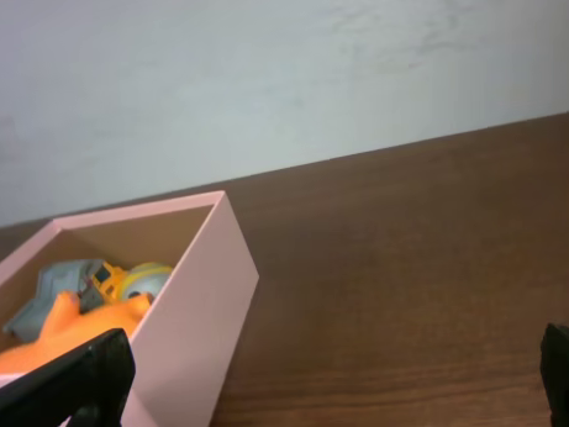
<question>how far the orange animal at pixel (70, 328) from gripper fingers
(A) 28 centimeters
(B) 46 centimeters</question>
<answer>(A)</answer>
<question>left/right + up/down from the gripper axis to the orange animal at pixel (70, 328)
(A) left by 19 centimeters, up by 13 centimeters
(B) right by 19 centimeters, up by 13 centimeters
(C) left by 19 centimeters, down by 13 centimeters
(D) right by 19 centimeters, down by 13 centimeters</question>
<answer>(C)</answer>
